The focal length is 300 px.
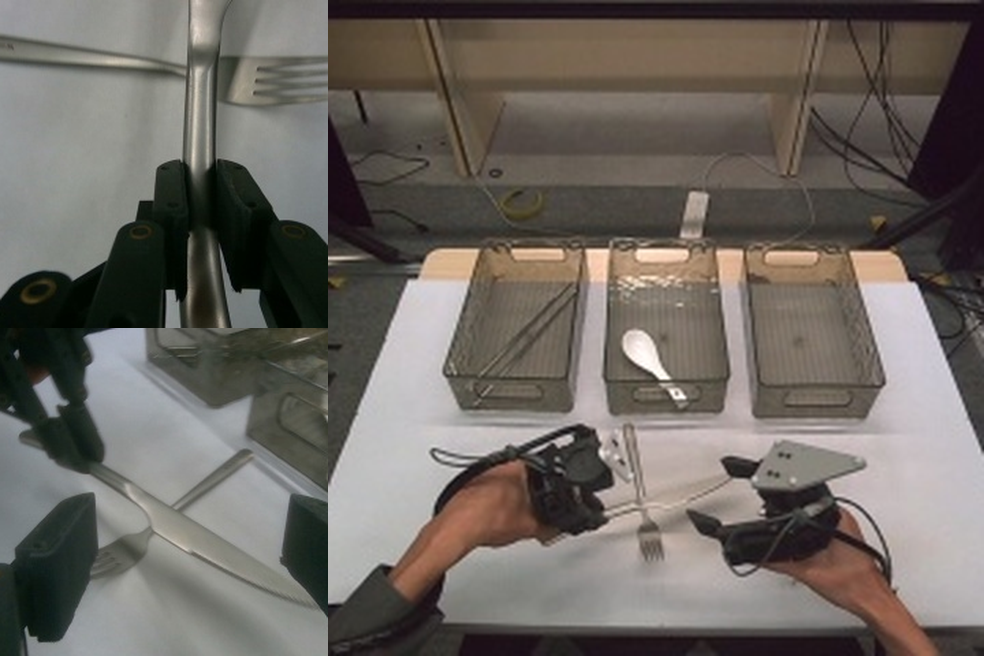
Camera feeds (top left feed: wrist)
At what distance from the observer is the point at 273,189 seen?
14.6 centimetres

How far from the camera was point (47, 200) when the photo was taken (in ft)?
0.501

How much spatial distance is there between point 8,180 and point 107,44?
0.281 ft

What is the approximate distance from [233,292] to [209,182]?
82 mm

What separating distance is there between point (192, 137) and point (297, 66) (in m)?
0.089

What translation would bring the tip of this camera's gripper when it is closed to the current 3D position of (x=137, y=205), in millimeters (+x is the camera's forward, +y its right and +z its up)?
(37, -27, -13)

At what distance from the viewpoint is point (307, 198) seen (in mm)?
145

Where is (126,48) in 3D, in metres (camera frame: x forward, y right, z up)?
(0.149, -0.019, 0.058)

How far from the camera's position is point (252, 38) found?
0.477 ft

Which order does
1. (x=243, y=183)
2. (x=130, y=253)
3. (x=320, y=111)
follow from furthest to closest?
(x=320, y=111) > (x=243, y=183) > (x=130, y=253)

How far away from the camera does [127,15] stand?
149 mm

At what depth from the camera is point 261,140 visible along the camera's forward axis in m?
0.146

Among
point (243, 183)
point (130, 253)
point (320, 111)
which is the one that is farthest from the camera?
point (320, 111)

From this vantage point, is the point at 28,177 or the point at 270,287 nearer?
the point at 270,287

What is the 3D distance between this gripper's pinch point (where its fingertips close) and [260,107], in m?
0.059

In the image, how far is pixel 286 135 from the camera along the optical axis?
145 millimetres

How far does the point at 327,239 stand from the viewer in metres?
0.145

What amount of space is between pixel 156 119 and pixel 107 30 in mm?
51

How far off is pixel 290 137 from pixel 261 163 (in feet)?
0.063

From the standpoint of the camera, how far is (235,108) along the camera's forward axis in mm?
146

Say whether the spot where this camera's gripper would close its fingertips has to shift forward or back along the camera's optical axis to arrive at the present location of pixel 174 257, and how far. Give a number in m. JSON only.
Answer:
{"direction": "back", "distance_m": 0.041}

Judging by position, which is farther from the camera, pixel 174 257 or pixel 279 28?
pixel 279 28

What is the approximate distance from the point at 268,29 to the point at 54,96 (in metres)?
0.112

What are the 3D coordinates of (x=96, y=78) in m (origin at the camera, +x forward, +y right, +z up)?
(0.150, -0.034, 0.043)

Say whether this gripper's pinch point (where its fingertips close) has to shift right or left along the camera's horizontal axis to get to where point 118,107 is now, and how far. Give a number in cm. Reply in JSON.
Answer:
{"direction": "left", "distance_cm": 3.7}

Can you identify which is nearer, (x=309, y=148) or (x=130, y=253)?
(x=130, y=253)

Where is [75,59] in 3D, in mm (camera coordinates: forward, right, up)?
(149, -44, 52)
